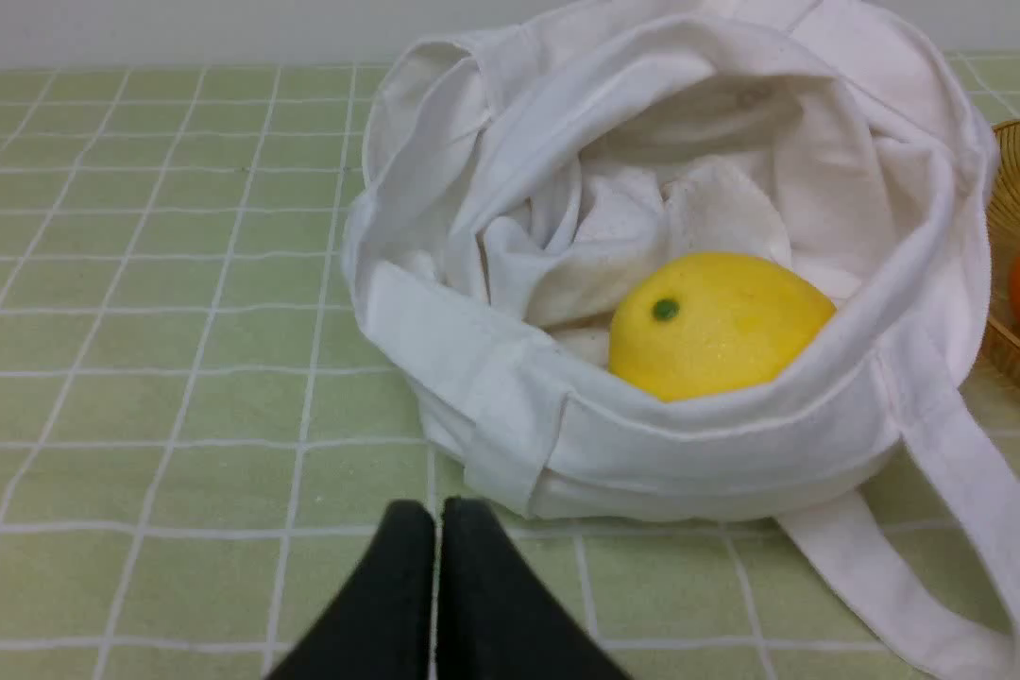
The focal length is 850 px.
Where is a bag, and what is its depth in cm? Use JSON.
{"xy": [660, 454], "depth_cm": 22.3}
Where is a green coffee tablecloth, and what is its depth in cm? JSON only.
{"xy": [93, 378], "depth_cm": 33.9}
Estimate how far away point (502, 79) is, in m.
0.294
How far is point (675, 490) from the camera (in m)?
0.234
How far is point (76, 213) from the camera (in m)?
0.429
